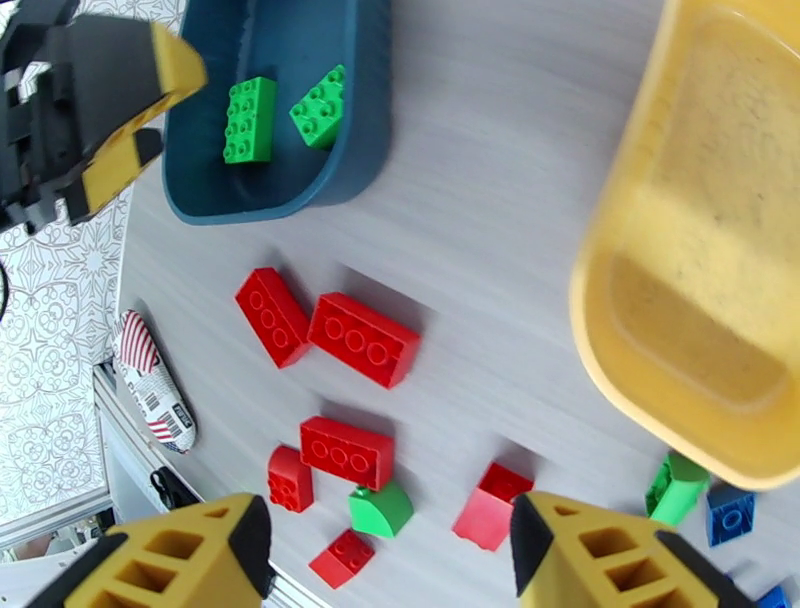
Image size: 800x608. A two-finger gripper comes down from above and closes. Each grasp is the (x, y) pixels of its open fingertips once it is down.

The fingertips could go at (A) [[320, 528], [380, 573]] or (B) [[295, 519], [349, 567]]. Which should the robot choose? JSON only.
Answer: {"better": "A", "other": "finger_hits_object"}

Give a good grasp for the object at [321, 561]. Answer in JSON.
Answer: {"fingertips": [[324, 532], [372, 574]]}

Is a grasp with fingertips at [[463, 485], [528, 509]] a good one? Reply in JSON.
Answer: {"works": true}

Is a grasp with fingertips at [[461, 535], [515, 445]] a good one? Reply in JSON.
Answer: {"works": true}

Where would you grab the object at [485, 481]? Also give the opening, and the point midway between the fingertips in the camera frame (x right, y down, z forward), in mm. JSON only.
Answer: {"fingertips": [[459, 482], [533, 518]], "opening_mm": 53, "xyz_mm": [60, 116, 232]}

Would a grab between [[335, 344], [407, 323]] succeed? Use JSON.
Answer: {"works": false, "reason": "too_narrow"}

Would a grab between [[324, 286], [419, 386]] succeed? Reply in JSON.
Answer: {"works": true}

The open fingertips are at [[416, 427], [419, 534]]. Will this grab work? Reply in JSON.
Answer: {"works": false, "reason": "slips"}

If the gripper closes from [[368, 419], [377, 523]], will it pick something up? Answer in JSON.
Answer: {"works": true}

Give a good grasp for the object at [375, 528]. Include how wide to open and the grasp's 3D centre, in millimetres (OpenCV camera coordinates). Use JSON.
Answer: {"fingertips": [[338, 485], [349, 397]], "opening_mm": 75, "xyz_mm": [-38, 94, 282]}

